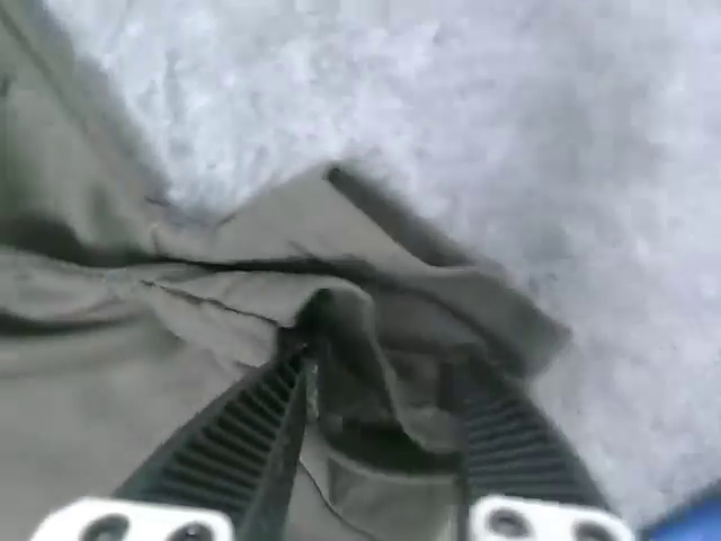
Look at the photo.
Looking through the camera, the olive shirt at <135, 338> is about 14.5 centimetres away.
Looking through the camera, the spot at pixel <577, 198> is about 17.6 centimetres away.
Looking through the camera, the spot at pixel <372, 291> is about 15.4 centimetres away.
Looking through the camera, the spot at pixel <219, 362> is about 15.1 centimetres away.
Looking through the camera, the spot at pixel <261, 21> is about 14.2 centimetres away.
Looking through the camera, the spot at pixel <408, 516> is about 17.2 centimetres away.
